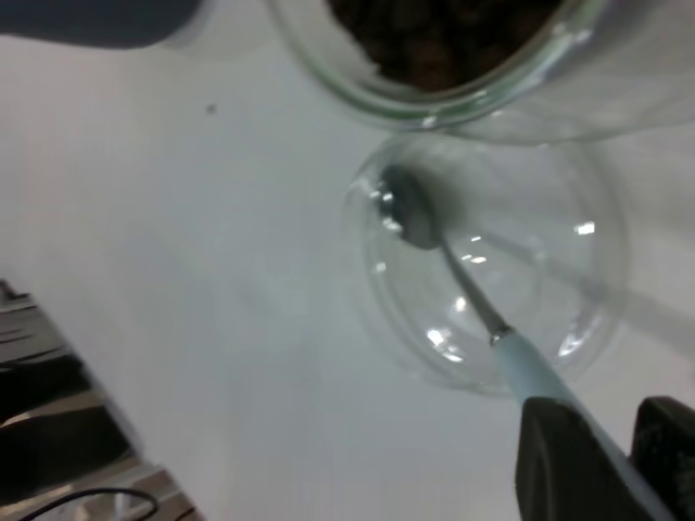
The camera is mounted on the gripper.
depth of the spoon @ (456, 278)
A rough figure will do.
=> 21 cm
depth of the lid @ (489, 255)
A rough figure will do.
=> 20 cm
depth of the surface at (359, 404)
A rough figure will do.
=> 26 cm
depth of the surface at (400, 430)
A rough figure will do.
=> 25 cm
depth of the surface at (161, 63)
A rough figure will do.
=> 32 cm
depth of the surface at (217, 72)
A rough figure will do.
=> 28 cm
